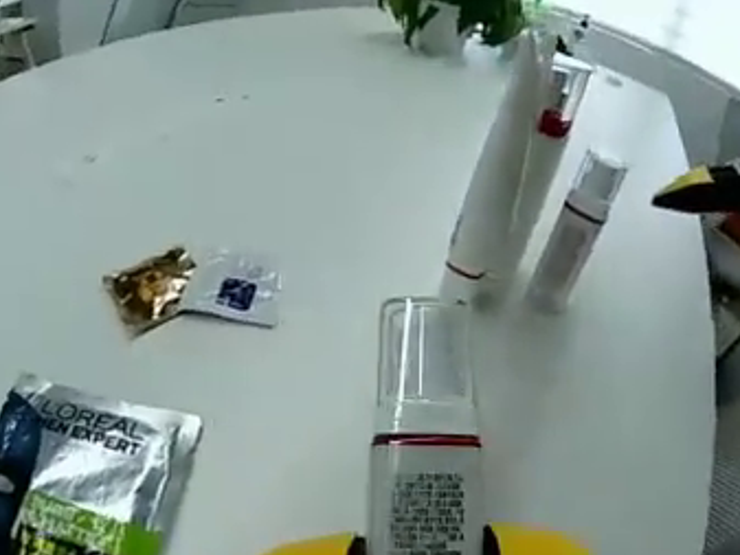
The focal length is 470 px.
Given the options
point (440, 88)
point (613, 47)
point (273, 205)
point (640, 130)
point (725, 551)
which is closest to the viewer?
point (725, 551)

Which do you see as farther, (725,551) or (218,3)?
(218,3)

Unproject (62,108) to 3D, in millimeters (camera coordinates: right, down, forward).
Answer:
(-435, -248, 521)

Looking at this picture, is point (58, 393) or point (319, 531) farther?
point (58, 393)

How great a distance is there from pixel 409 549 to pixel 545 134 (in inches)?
9.78

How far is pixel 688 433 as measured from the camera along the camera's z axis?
24.7 centimetres

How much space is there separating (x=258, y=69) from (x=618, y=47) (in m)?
2.068

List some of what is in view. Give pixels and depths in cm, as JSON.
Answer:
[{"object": "white pump bottle", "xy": [420, 551], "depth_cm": 9.1}, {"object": "gold foil packet", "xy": [148, 286], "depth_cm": 28.2}, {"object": "small silver sachet", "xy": [233, 290], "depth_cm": 29.0}]

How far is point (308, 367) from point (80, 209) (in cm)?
25.9

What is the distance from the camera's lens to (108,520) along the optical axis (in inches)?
6.45

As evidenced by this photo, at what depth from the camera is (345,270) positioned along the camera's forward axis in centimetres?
32.4

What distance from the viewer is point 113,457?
0.189 m

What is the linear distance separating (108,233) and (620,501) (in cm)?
39.4

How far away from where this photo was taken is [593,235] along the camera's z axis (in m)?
0.273

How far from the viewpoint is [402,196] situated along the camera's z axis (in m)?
0.416

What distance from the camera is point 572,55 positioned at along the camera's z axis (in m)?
1.349

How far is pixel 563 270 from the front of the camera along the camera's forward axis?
0.295m

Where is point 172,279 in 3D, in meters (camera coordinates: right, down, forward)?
(-0.131, -0.001, 0.290)
